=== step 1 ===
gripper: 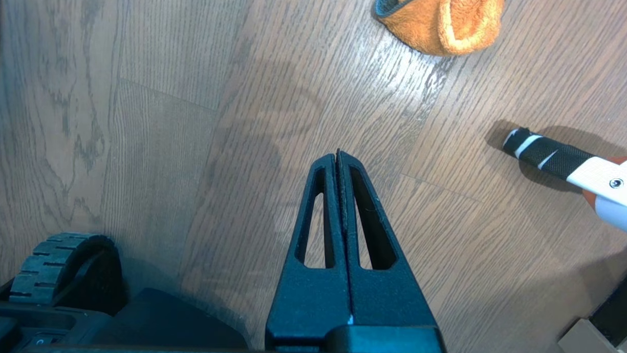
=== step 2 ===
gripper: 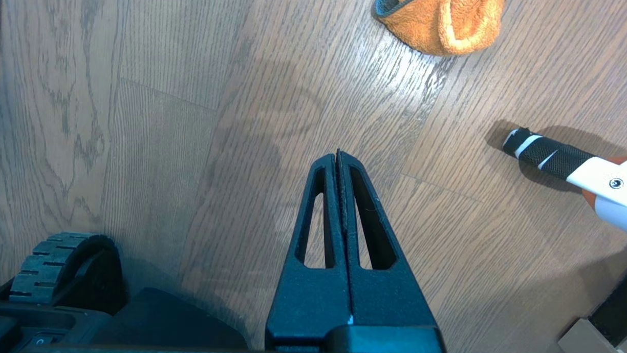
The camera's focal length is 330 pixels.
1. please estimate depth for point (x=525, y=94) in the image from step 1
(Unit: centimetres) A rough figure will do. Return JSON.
{"value_cm": 40}
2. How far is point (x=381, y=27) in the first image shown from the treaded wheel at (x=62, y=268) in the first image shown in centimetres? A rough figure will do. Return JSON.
{"value_cm": 47}
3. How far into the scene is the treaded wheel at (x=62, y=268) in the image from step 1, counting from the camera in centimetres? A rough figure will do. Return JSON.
{"value_cm": 39}
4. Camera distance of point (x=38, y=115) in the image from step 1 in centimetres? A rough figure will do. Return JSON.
{"value_cm": 42}
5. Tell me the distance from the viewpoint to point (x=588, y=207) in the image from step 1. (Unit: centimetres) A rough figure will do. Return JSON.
{"value_cm": 46}
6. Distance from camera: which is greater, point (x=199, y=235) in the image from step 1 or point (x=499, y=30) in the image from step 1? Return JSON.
{"value": "point (x=199, y=235) in the image from step 1"}
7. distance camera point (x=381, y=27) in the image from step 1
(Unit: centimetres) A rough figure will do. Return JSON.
{"value_cm": 38}
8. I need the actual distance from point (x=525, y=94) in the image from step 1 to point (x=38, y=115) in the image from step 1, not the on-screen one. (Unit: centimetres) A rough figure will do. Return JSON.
{"value_cm": 62}
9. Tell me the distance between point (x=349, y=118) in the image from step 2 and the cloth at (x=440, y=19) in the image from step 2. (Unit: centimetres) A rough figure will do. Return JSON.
{"value_cm": 15}
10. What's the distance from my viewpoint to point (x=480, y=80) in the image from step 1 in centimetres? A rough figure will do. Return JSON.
{"value_cm": 39}
